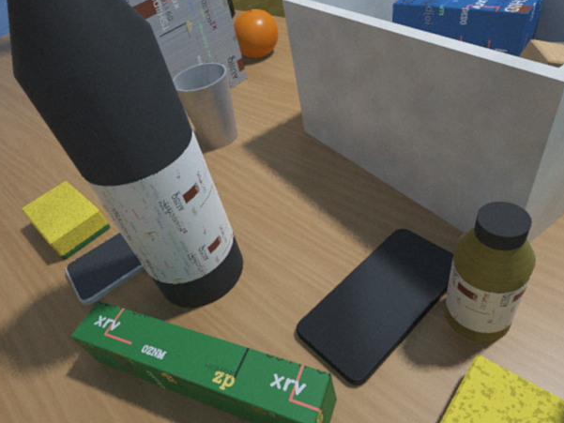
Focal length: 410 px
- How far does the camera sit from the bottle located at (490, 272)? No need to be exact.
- 26cm
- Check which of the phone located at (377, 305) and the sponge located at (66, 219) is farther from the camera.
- the sponge
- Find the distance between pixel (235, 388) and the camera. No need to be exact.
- 28cm
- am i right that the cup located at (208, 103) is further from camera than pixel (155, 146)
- yes
